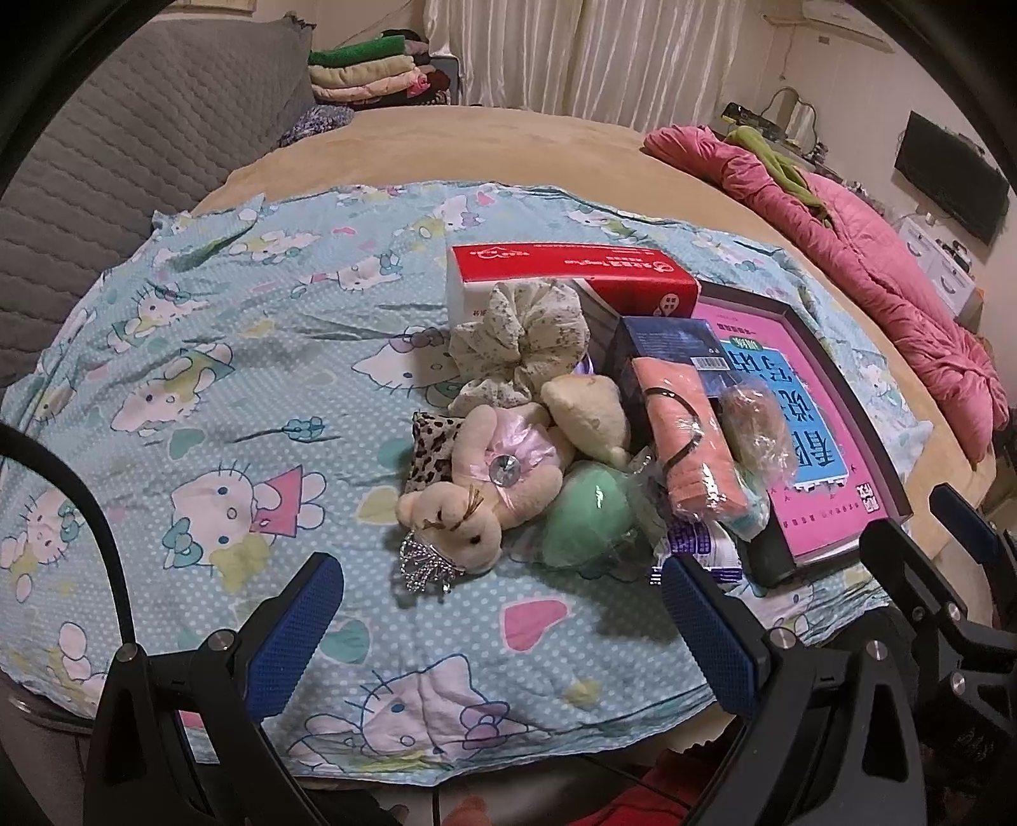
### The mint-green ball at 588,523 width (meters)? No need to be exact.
0.04 m

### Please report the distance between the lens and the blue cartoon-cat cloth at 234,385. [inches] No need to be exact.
10 in

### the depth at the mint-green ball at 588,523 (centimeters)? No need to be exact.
18 cm

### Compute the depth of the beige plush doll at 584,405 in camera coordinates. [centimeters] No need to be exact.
19 cm

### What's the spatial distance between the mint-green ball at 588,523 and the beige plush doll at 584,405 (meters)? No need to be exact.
0.06 m

